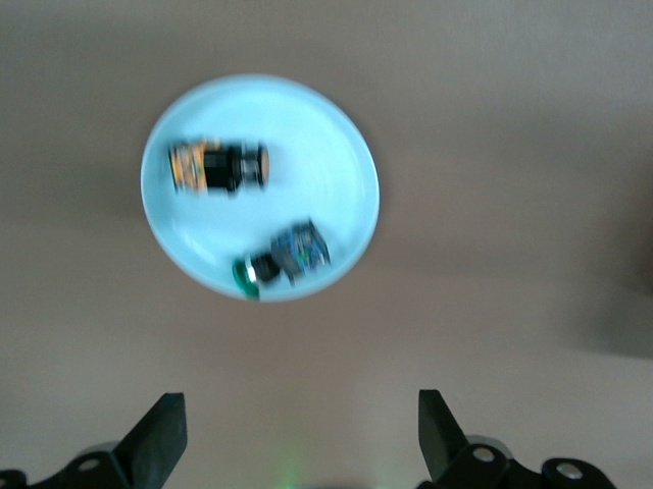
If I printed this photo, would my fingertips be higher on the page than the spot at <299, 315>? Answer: no
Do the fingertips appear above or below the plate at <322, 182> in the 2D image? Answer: below
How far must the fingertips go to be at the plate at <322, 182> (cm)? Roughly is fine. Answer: around 20 cm
